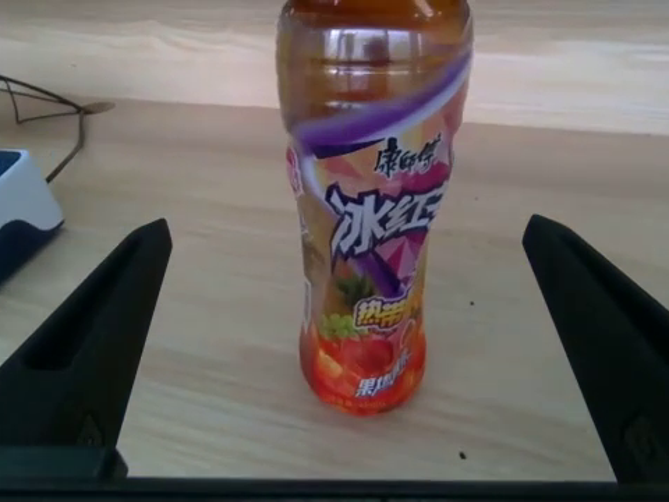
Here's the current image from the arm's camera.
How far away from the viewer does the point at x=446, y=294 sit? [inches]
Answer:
11.1 inches
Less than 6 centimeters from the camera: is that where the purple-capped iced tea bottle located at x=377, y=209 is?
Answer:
No
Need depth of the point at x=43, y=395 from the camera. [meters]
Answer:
0.067 meters
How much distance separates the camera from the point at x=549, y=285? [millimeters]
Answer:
111 millimeters
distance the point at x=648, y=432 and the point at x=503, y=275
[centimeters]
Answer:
22.2 centimeters
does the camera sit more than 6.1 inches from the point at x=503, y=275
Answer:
Yes
